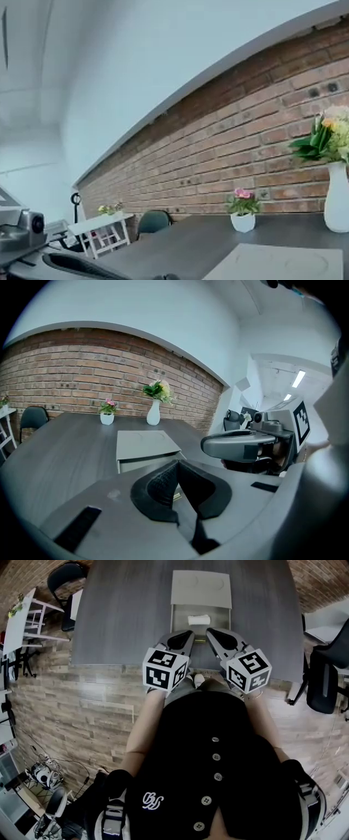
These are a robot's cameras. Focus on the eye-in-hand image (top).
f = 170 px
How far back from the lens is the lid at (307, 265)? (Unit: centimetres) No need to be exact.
Approximately 20 cm
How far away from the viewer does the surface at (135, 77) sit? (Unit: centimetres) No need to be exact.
Approximately 115 cm
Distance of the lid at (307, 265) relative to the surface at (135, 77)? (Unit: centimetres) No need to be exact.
Approximately 125 cm
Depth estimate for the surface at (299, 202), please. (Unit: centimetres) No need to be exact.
Approximately 55 cm
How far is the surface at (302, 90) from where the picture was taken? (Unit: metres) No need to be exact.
Approximately 0.57 m
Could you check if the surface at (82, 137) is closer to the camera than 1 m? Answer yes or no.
No
